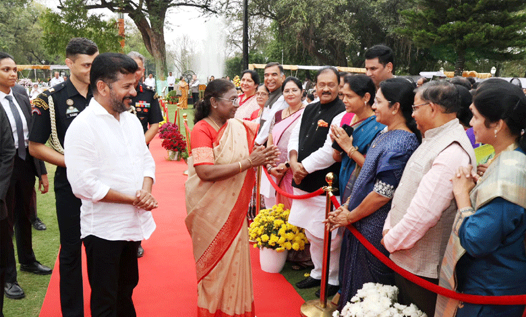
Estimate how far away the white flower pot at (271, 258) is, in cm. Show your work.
Edge pixels: (259, 258), (286, 258)
Physical size ≈ 28.8 cm
Apparent size = 286 - 259 = 27 px
Focal length ≈ 420 px
Depth = focal length · physical size / apparent size = 420 · 28.8 / 27 = 448.0 cm
